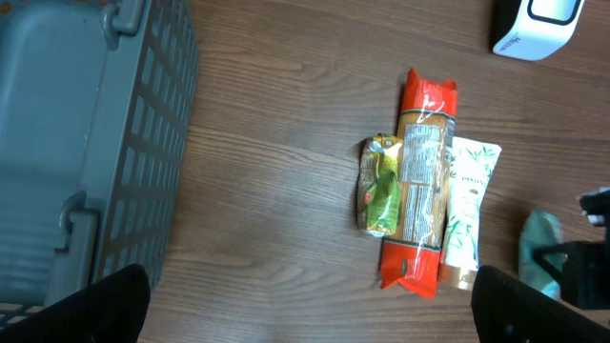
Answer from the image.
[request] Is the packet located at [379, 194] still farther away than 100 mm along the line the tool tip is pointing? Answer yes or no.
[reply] yes
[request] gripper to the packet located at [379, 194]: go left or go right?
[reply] The packet located at [379, 194]? right.
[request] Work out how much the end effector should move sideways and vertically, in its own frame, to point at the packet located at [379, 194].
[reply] Go 92 mm to the right and 125 mm down.
